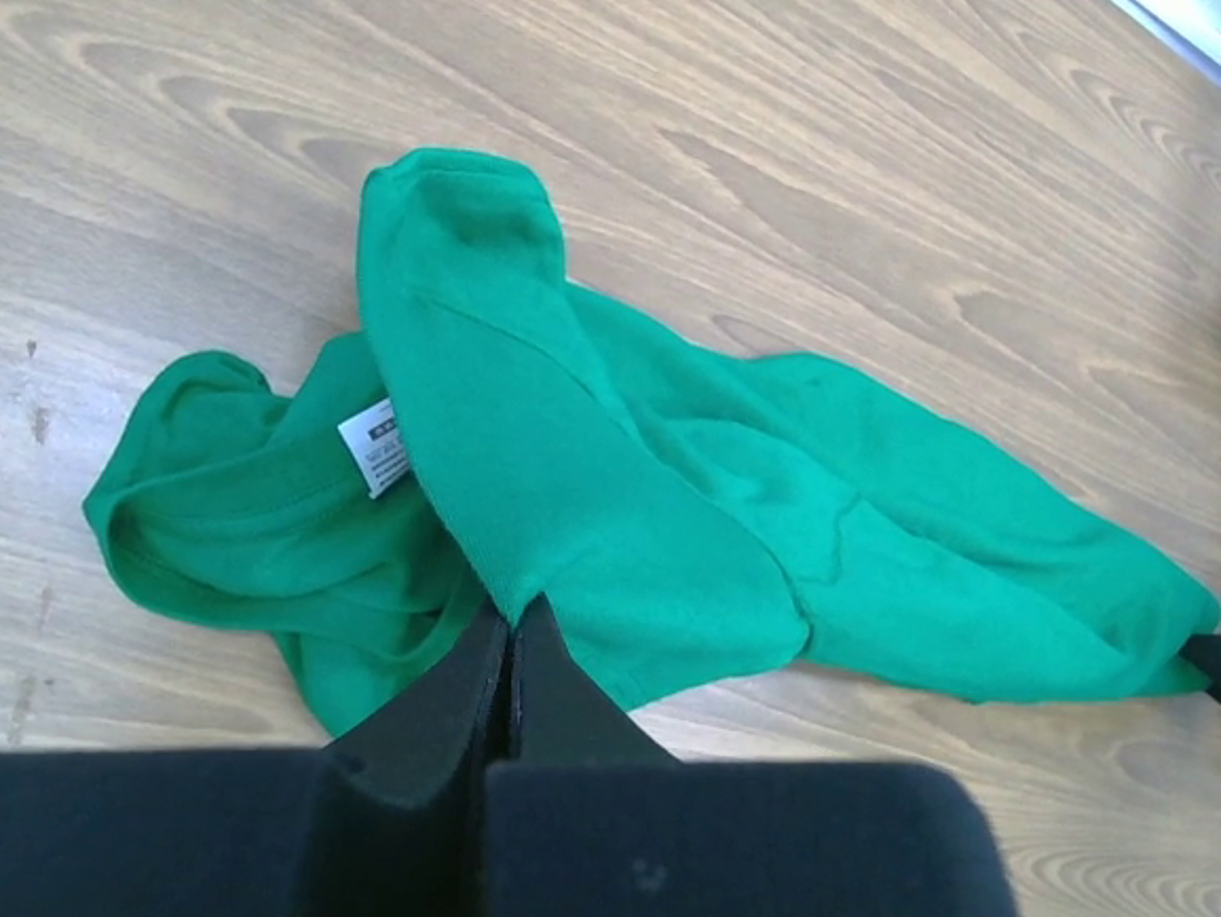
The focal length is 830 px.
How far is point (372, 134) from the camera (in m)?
0.32
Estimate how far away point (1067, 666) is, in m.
0.42
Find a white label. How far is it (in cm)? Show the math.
Location: (368, 432)
Opposite edges: (363, 412), (396, 480)
Apparent size = sqrt((396 - 363)**2 + (480 - 412)**2) = 76 px
True size ~ 2.4 cm
Depth = focal length * true size / apparent size = 830 * 2.4 / 76 = 26.2 cm
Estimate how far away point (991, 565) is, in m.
0.42
